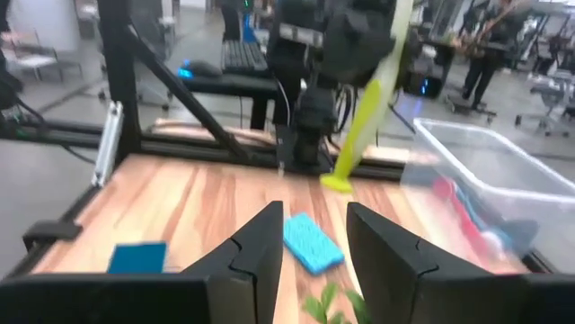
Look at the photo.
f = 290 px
<question>Towing the blue sponge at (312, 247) and the plant away from the lens together, is the blue sponge the trailing one?</question>
<answer>no</answer>
<question>Moving the plant and the blue sponge only sideways so that one eclipses the other as seen from the camera, which gets eclipsed, the plant or the blue sponge?</question>
<answer>the blue sponge</answer>
